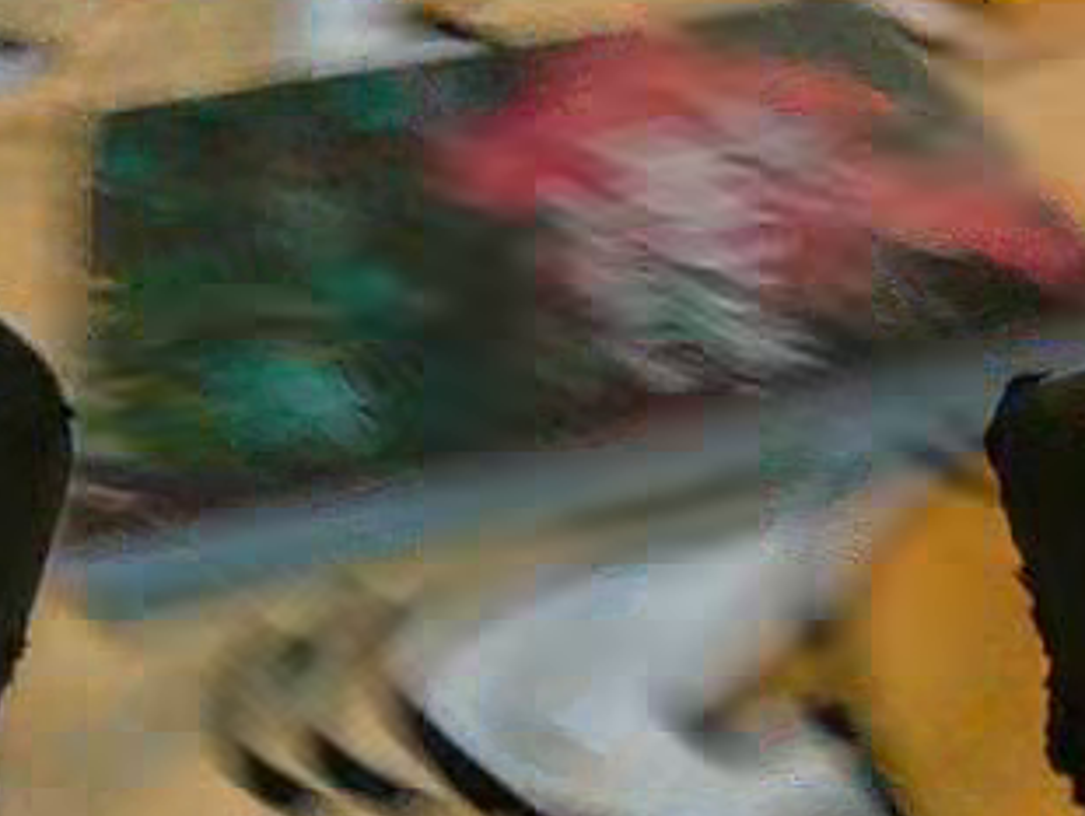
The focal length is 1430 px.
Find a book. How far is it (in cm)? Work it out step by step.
Position in the image: (551, 281)
Edge pixels: (85, 372), (1019, 169)
Size in pixels = √((1019 − 85)² + (372 − 169)²) = 956 px
Physical size ≈ 18.8 cm
Distance from the camera = focal length × physical size / size in pixels = 1430 × 18.8 / 956 = 28.1 cm
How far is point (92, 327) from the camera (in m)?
0.281
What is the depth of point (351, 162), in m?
0.312
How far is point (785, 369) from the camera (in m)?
0.250
